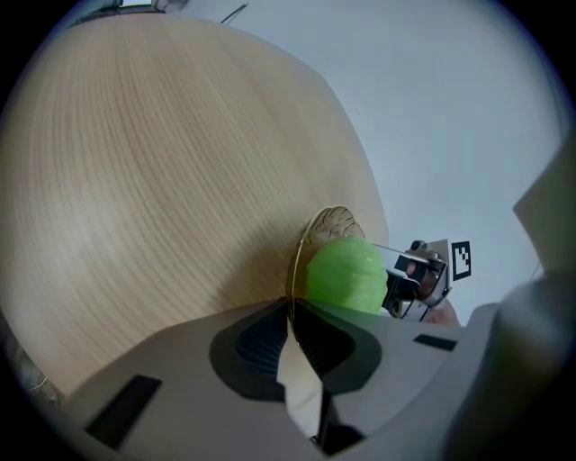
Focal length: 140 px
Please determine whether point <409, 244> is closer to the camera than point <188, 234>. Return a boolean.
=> False
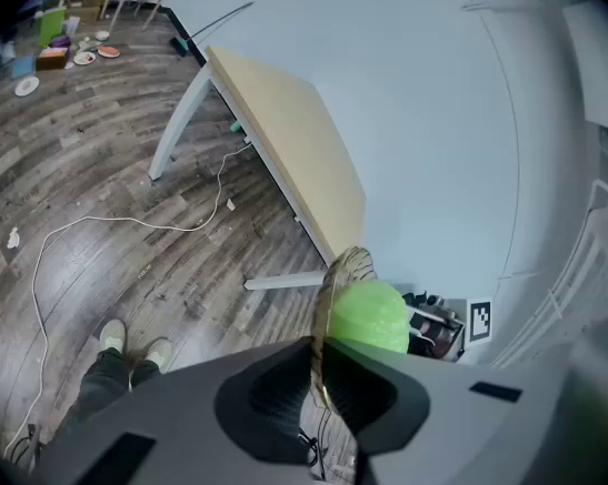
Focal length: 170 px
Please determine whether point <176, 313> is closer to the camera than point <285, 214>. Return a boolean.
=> True
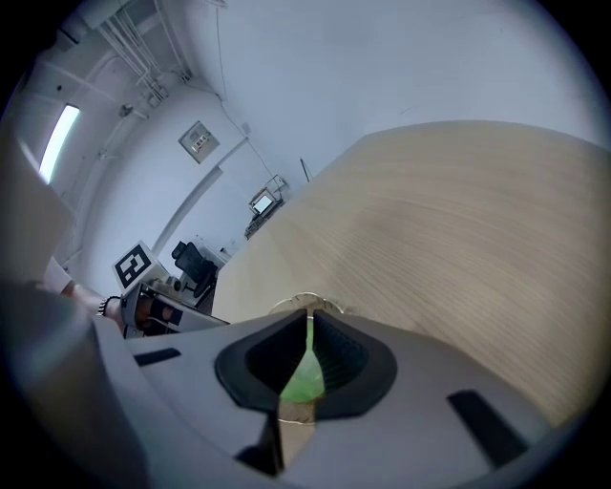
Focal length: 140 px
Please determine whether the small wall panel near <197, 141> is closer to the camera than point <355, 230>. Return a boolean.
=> False
